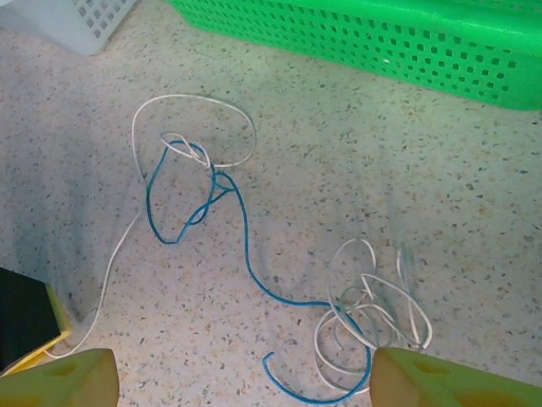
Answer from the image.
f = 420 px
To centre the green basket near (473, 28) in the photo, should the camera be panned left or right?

right

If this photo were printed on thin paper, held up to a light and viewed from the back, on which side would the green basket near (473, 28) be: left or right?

left

